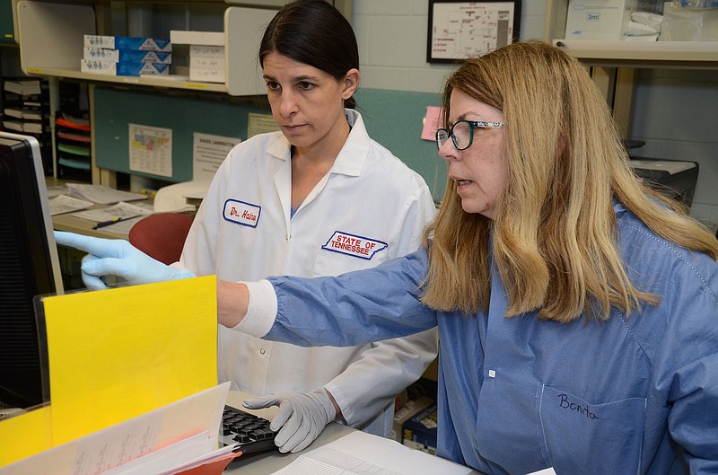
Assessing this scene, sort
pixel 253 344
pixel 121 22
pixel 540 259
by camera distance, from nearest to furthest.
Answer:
pixel 540 259 → pixel 253 344 → pixel 121 22

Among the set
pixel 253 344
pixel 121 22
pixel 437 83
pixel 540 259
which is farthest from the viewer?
pixel 121 22

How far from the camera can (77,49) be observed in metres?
3.29

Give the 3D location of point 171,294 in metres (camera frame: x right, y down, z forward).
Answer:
(-0.20, 0.06, 0.74)

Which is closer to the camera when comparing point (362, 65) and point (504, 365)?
point (504, 365)

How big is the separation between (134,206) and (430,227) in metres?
2.09

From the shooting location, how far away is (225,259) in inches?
67.8

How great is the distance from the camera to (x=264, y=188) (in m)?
1.69

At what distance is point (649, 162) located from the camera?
2.08 meters

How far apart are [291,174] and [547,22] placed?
929 millimetres

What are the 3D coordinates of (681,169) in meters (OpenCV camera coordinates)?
(0.95, -0.20, 2.06)

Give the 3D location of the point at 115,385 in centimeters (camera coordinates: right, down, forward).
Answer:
(-25, 15, 71)

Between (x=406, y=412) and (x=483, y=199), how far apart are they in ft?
5.52

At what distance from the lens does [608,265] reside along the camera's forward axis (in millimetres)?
1027

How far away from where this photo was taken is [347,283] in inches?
48.2

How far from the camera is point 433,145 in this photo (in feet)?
8.87

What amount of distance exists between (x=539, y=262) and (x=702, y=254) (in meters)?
0.24

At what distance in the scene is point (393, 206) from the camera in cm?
160

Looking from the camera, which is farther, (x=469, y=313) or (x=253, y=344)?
(x=253, y=344)

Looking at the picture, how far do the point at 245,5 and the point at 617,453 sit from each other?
2060mm

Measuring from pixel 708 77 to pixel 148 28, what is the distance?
7.95ft

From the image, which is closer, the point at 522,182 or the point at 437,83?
the point at 522,182

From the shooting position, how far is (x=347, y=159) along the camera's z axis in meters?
1.63
